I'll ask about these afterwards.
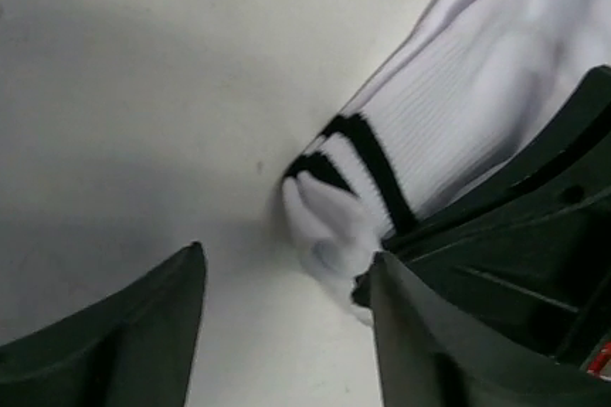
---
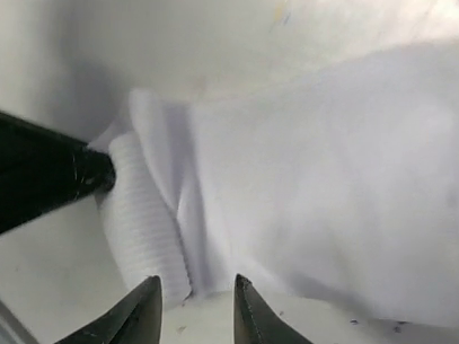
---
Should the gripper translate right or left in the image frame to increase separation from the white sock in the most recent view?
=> left
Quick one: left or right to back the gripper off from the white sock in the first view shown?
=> left
